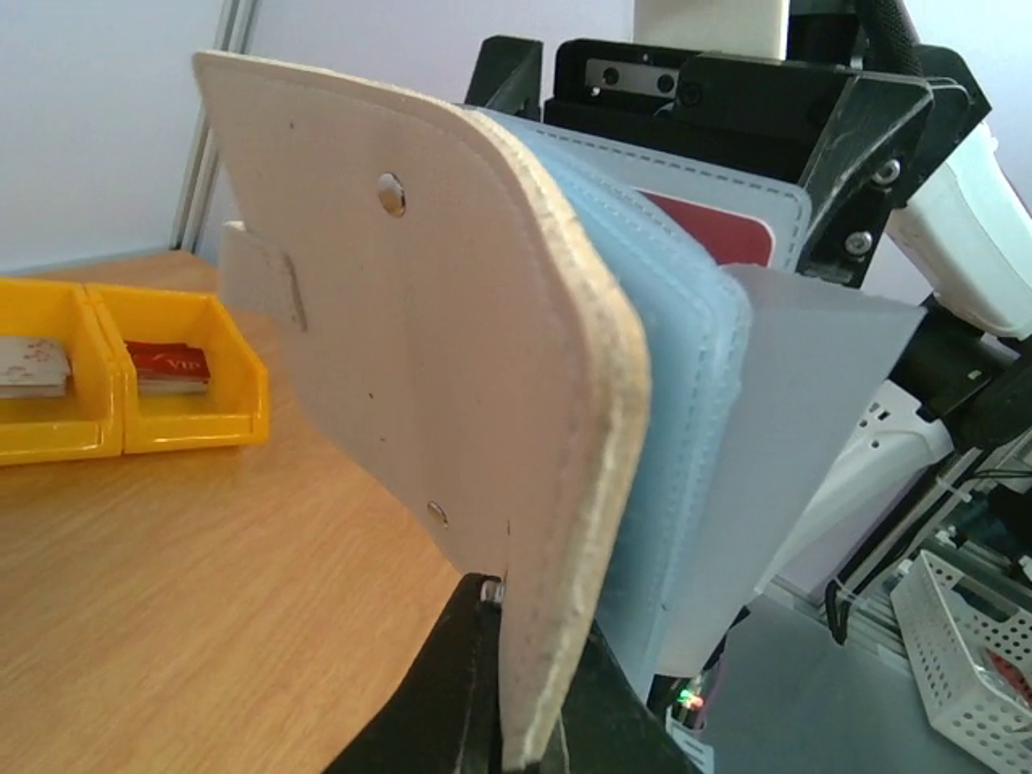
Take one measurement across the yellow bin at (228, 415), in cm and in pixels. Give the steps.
Real size: about 12.1 cm
Edge pixels: (120, 368), (257, 356)
Apparent size = sqrt((257 - 120)^2 + (368 - 356)^2) = 138 px
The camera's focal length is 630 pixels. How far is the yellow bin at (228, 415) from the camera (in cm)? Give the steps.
Distance = focal length * real size / apparent size = 630 * 12.1 / 138 = 55.2 cm
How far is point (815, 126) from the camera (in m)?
0.185
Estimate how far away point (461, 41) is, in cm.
73.2
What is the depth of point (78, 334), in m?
0.545
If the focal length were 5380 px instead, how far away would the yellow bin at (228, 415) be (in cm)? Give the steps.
Distance = focal length * real size / apparent size = 5380 * 12.1 / 138 = 471.7 cm
